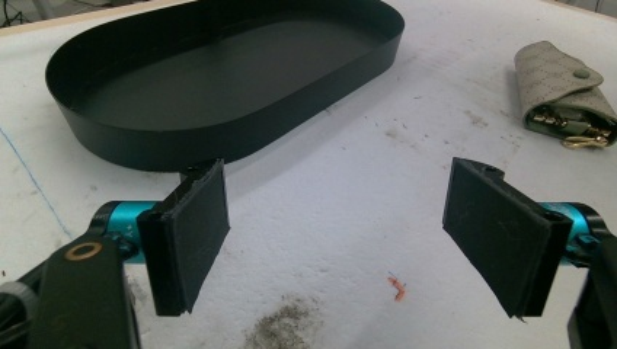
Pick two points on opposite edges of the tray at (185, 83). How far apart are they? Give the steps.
True span ≈ 24.5 cm
Opposite edges: (60, 108), (397, 48)
Span in pixels = sqrt((397 - 60)^2 + (108 - 48)^2) = 342 px
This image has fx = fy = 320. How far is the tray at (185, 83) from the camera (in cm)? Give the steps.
Distance from the camera = focal length * true span / span in pixels = 320 * 24.5 / 342 = 22.9 cm
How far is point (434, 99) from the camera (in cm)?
26.2
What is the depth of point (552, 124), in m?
0.234
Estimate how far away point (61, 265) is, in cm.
5.8
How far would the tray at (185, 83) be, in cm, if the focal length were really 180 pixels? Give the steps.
Distance from the camera = focal length * true span / span in pixels = 180 * 24.5 / 342 = 12.9 cm
